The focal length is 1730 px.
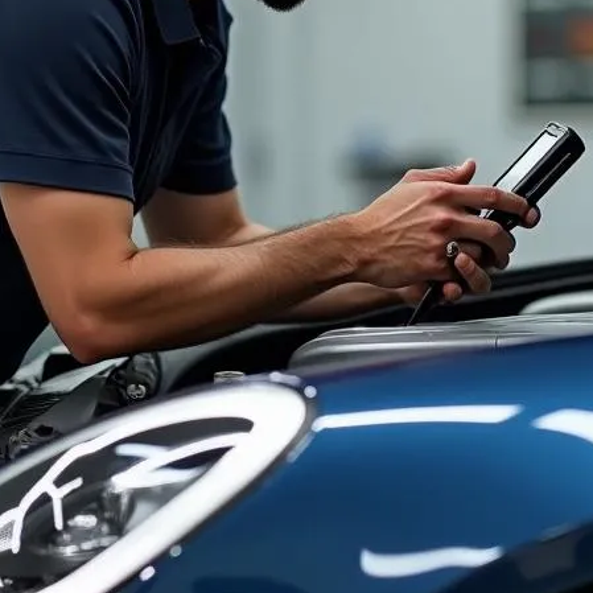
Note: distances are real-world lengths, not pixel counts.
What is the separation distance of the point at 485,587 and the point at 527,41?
699 cm

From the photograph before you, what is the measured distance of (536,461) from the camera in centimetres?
109

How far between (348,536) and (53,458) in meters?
0.24

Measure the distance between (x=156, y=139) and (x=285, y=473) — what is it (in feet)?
2.53

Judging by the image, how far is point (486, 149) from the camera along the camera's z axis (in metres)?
8.09

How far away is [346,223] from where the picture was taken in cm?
165

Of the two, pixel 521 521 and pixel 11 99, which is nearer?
pixel 521 521

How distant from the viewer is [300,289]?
65.4 inches

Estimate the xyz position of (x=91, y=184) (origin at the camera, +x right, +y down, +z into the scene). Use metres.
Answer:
(-0.18, -0.10, 1.54)

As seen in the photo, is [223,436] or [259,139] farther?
[259,139]

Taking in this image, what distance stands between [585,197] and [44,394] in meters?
6.26

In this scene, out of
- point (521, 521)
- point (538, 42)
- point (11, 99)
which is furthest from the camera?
point (538, 42)

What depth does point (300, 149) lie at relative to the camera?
8408mm

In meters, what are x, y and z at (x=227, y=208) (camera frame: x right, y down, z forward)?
(-0.09, -0.11, 2.17)

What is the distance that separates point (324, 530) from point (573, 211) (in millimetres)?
6874

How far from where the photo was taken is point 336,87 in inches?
326

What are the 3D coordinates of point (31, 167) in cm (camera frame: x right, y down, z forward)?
(-23, -11, 152)

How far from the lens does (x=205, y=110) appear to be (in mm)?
2043

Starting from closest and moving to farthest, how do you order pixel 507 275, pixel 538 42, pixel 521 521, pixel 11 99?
pixel 521 521, pixel 11 99, pixel 507 275, pixel 538 42

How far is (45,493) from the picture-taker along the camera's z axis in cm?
118

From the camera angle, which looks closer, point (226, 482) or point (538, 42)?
point (226, 482)

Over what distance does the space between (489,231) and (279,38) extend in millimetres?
6798

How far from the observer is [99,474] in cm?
117
